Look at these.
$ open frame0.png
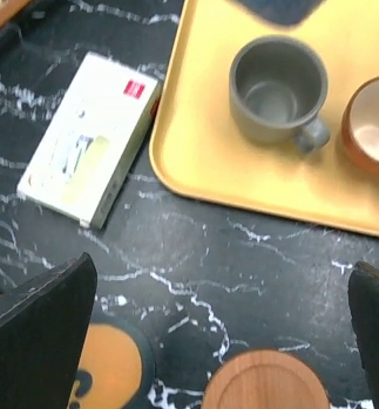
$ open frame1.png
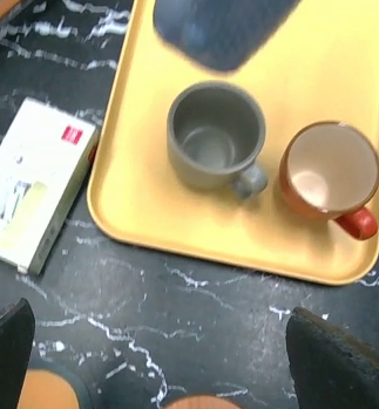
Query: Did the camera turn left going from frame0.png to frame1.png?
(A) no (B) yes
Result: A
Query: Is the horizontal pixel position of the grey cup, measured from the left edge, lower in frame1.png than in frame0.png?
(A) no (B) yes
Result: B
